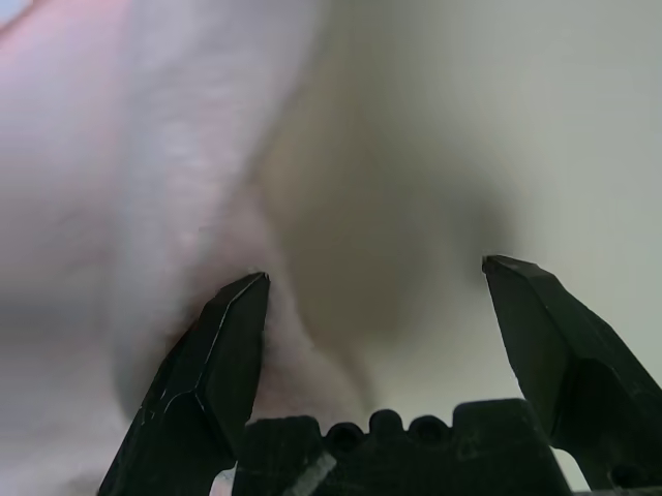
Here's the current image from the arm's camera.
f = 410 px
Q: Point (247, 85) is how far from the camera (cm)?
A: The camera is 11.9 centimeters from point (247, 85).
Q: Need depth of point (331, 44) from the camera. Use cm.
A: 12.2 centimeters or so.
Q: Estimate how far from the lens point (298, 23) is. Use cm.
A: About 11.8 centimeters from the camera.
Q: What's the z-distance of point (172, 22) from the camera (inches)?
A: Approximately 4.4 inches.
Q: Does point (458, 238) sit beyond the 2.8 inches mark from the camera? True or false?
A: true
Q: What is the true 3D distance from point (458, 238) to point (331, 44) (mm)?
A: Best guess: 72 millimeters.
